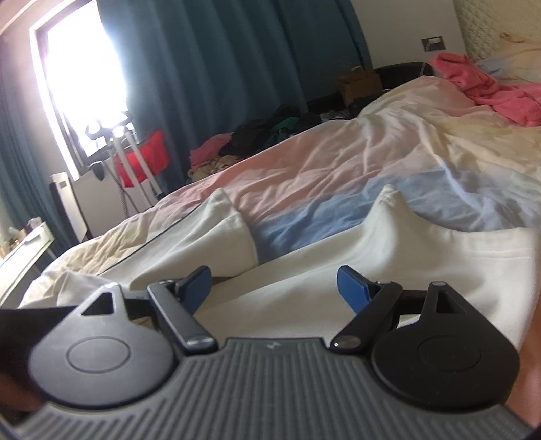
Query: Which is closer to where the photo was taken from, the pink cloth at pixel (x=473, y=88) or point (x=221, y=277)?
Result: point (x=221, y=277)
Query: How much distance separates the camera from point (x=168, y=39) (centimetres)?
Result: ~128 centimetres
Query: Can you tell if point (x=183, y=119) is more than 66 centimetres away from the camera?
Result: yep
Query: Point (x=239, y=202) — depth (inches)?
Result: ~19 inches
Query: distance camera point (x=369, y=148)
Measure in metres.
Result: ~0.48 metres
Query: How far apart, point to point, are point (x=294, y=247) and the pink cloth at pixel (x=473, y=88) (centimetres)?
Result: ~77 centimetres
